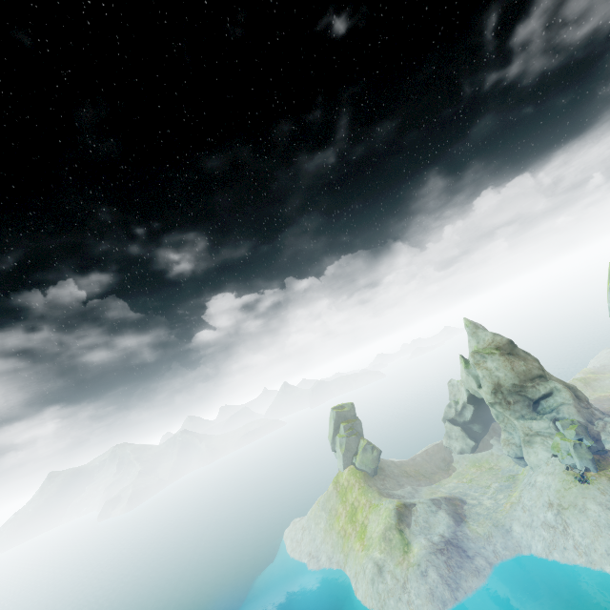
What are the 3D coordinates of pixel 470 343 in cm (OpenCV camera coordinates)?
(3687, 861, 6800)

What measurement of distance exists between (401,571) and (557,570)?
69.1 feet

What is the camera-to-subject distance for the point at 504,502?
53.6 metres

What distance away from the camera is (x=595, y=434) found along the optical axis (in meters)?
50.6

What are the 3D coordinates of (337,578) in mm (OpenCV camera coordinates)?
(6405, 53187, 59406)

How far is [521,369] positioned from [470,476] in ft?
88.1

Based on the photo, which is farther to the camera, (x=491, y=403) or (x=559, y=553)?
(x=491, y=403)

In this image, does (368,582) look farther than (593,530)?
Yes

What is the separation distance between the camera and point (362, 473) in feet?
235

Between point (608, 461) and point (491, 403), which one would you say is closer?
point (608, 461)

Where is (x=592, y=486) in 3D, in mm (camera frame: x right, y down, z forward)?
(41751, 26380, 44312)

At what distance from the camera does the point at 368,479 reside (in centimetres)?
7000

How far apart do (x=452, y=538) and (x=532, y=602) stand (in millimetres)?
11803

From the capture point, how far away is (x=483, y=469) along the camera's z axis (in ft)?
222

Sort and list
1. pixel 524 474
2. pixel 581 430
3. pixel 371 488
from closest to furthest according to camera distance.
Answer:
pixel 581 430 < pixel 524 474 < pixel 371 488

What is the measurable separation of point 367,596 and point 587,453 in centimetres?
4139

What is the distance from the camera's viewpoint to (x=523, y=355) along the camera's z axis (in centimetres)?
6262

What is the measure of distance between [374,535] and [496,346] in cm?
4397

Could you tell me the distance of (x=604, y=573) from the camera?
3812 centimetres

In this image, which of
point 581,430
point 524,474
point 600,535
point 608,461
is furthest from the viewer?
point 524,474

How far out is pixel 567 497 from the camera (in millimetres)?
45250

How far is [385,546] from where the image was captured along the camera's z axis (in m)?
52.7

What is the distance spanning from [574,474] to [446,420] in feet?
103
